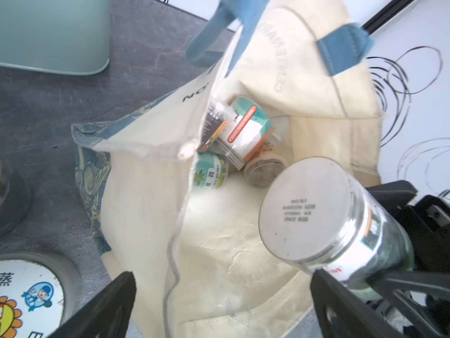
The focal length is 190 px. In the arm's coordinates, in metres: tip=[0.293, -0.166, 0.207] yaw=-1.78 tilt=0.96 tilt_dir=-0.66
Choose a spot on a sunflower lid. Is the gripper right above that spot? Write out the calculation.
Sunflower lid: pixel (11, 297)
Where the gripper would land: (143, 259)
Error right in the image ~ -0.102 m
Error up in the image ~ -0.017 m
Image right, in the arm's axes = (cos(yaw), sin(yaw)) = (cos(-1.78), sin(-1.78)) = (-0.208, -0.978)
Image up, in the arm's axes = (-sin(yaw), cos(yaw)) = (0.978, -0.208)
Move = error right * image right + error up * image up = -0.102 * (-0.208, -0.978) + (-0.017) * (0.978, -0.208) = (0.005, 0.103) m
Target = tip + move = (0.293, -0.166) + (0.005, 0.103) = (0.298, -0.063) m
Length of the move = sqrt(0.005**2 + 0.103**2) = 0.103 m
Lined up (within 0.02 m)? 0.103 >= 0.02, so no
